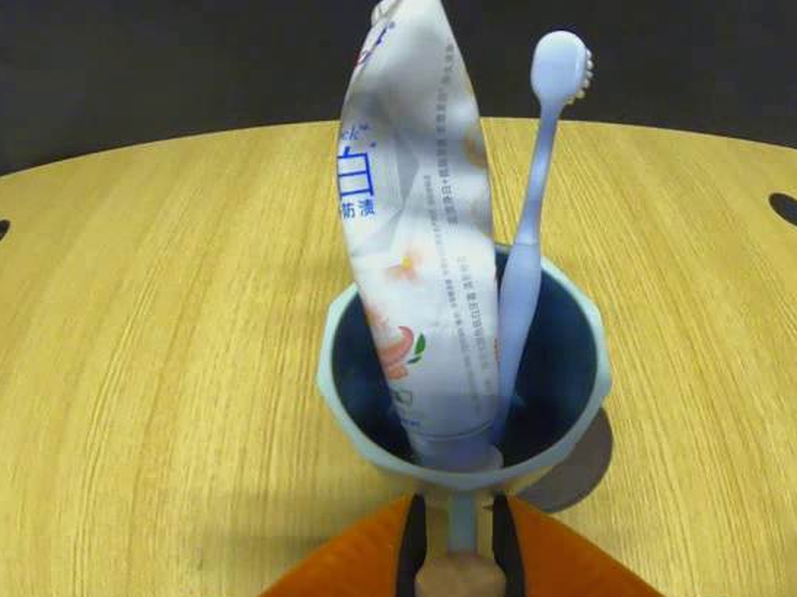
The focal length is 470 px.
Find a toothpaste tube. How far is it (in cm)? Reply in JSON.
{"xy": [410, 143], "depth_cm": 9.1}
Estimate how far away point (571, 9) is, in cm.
34.4
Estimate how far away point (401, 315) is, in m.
0.106
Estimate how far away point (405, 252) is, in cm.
10.1
